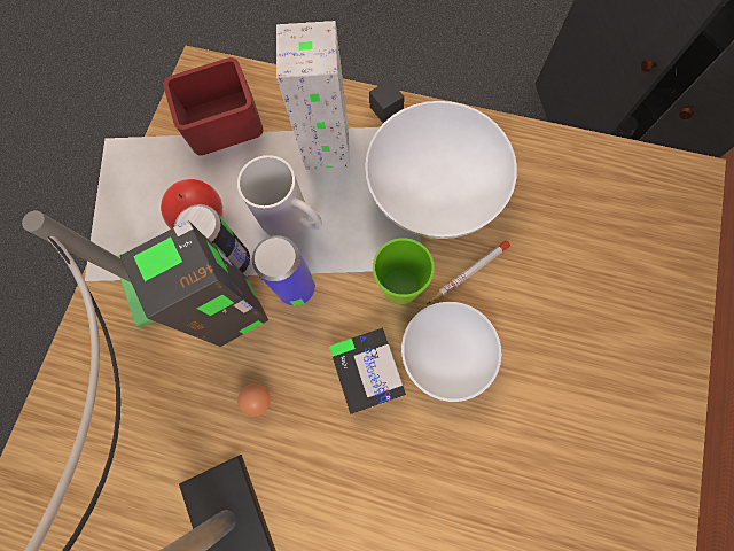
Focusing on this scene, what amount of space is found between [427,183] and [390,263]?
0.144m

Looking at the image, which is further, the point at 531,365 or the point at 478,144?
the point at 478,144

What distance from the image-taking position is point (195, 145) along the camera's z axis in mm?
678

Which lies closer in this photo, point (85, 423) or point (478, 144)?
point (85, 423)

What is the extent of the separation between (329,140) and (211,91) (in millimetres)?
227

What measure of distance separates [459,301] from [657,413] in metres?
0.279

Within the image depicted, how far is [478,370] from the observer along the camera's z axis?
1.954 feet

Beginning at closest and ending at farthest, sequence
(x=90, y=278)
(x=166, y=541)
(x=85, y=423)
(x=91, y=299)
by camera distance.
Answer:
(x=85, y=423) < (x=91, y=299) < (x=166, y=541) < (x=90, y=278)

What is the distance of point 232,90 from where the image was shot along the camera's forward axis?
0.721 meters

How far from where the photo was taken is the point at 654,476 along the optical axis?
56.6 cm

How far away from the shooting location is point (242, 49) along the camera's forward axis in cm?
179.0

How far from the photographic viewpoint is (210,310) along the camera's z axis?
0.492 m

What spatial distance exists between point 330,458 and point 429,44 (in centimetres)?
164.2

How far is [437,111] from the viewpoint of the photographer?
66.0 centimetres

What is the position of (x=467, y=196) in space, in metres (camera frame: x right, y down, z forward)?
(0.143, -0.112, 0.667)

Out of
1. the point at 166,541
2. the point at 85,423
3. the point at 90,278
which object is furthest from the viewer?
the point at 90,278

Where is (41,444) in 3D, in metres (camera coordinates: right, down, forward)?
(-0.414, 0.215, 0.598)

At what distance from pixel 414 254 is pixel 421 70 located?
1.372m

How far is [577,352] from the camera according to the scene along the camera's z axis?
0.608 m

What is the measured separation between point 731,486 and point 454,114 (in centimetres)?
55.4

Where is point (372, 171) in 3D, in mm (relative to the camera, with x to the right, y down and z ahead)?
(7, -142, 644)

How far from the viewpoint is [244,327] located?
1.986 ft
